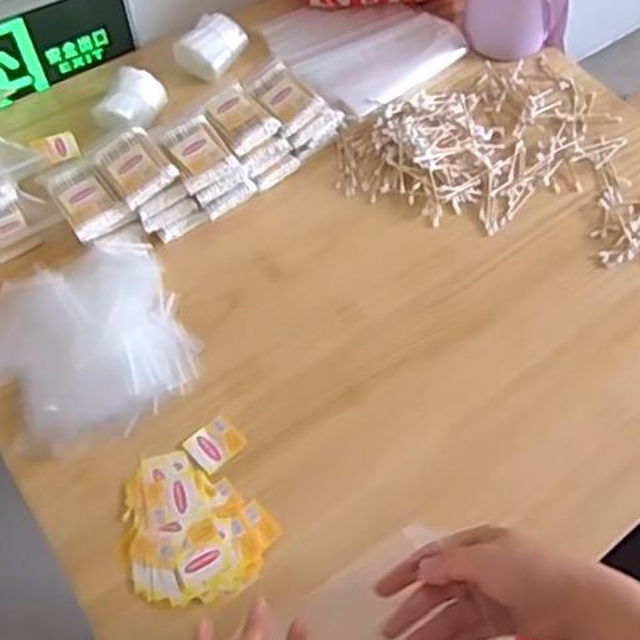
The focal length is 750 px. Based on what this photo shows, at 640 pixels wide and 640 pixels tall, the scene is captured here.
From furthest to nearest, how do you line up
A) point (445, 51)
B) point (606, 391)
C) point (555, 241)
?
point (445, 51), point (555, 241), point (606, 391)

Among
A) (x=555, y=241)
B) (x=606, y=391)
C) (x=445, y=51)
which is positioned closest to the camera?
(x=606, y=391)

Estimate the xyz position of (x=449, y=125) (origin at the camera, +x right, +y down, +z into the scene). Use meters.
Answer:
(0.145, -0.216, 0.806)

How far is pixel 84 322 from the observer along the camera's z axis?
71.5 centimetres

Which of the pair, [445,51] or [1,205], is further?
[445,51]

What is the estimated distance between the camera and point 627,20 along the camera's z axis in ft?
6.875

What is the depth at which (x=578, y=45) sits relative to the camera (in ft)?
7.080

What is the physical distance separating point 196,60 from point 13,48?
7.56 inches

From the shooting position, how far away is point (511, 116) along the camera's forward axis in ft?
2.795

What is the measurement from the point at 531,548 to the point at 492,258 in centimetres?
35.0

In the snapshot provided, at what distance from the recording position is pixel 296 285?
742mm

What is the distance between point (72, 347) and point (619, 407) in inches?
19.57

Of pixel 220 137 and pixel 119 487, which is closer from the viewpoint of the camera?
pixel 119 487

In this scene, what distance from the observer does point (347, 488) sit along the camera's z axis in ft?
2.200

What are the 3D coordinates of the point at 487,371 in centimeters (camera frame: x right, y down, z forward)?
(16.1, 4.8, 69.9)

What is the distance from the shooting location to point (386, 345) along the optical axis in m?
0.717

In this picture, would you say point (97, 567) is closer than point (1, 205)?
Yes

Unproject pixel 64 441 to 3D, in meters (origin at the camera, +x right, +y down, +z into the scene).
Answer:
(-0.212, 0.101, 0.674)

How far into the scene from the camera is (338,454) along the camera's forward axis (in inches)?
26.89

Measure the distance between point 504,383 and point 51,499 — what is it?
1.318 ft

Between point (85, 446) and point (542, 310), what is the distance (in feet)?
1.416

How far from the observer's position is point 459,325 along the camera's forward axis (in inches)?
28.29

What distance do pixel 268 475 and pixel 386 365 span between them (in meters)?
0.148
